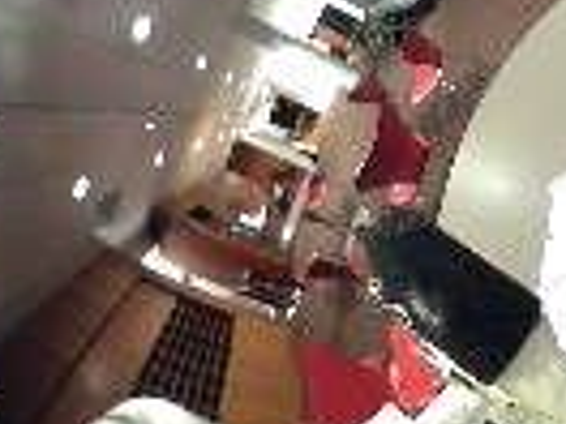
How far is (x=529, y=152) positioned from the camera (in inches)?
19.71

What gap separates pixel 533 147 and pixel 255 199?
6.205 meters

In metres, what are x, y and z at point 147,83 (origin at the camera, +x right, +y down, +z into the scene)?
(-1.624, -1.322, 3.669)

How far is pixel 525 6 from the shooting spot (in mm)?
1605

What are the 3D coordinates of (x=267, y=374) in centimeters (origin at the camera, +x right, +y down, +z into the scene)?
(-27.7, 187.4, 390.7)

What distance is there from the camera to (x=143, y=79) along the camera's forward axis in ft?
11.669

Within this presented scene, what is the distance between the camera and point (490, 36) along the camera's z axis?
2016 mm

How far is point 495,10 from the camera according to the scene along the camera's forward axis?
2019 millimetres

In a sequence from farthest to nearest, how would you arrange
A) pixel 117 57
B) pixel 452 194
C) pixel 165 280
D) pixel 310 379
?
pixel 165 280
pixel 117 57
pixel 310 379
pixel 452 194

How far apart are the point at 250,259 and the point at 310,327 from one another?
4.972 ft

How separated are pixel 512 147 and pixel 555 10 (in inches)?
13.96

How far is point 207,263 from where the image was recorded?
5.292 m

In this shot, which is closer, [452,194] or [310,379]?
[452,194]

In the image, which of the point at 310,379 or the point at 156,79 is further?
the point at 156,79

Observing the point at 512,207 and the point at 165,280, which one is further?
the point at 165,280

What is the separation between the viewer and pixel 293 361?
4.192 metres

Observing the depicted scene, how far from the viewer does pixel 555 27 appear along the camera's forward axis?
0.456 m

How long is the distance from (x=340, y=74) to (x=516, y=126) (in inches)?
222.31

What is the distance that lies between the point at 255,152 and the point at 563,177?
19.514ft

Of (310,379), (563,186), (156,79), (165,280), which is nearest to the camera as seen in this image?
(563,186)

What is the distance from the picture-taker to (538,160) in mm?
473

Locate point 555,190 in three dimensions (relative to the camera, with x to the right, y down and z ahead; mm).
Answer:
(420, -4, 410)

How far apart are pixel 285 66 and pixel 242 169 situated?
203.8 centimetres
